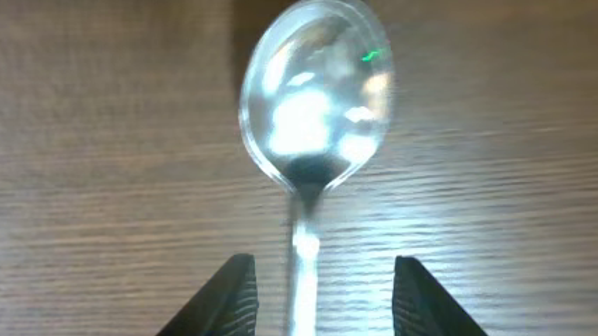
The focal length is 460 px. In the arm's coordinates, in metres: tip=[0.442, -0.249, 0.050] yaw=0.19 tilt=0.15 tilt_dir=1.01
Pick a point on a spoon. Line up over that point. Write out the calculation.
Spoon: pixel (315, 97)
Going straight down, the gripper lands at: (303, 176)
Offset right in the image: about 0.003 m
Offset up in the image: about 0.026 m
Image right, in the arm's axes = (cos(yaw), sin(yaw)) = (cos(0.19), sin(0.19)) = (0.982, 0.189)
Image up, in the arm's axes = (-sin(yaw), cos(yaw)) = (-0.189, 0.982)
Move = offset right * image right + offset up * image up = 0.003 * (0.982, 0.189) + 0.026 * (-0.189, 0.982) = (-0.002, 0.026) m
Goal = tip + move = (0.442, -0.249) + (-0.002, 0.026) = (0.440, -0.223) m
Length of the move = sqrt((-0.002)^2 + 0.026^2) = 0.026 m
Lined up to begin with (within 0.02 m)? 0.026 >= 0.02, so no
